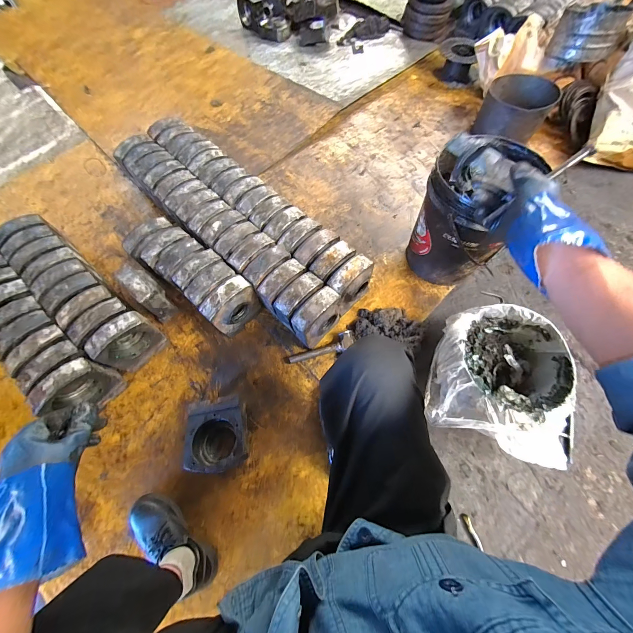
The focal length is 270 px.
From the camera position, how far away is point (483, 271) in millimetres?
1033

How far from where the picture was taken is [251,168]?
4.238 ft

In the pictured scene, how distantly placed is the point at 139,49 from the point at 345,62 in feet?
4.317

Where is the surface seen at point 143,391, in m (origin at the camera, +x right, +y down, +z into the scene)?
(-0.564, 0.245, 0.879)

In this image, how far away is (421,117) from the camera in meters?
1.444

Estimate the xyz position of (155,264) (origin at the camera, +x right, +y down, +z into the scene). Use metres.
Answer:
(-0.526, -0.171, 0.881)

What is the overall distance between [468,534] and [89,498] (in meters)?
1.029

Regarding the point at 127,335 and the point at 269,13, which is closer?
the point at 127,335

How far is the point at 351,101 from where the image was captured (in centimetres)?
145.4

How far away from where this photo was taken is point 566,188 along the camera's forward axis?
1255 millimetres

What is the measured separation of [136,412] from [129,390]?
75mm

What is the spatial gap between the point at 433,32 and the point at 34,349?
2581mm

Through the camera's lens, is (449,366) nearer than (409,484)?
No

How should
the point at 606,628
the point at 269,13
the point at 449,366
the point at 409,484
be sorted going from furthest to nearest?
the point at 269,13
the point at 449,366
the point at 409,484
the point at 606,628

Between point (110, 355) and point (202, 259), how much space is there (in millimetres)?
394

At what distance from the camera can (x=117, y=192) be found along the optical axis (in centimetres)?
121.3

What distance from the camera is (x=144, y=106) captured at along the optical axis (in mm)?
1512

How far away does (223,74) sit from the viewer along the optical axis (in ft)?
5.242

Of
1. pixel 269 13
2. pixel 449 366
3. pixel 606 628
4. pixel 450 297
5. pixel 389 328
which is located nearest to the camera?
pixel 606 628

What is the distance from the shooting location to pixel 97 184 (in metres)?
1.226

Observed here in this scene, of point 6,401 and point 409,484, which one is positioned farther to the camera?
point 6,401

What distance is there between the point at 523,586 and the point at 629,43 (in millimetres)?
2230

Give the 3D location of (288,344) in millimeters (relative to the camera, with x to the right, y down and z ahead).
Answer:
(-97, 97, 949)
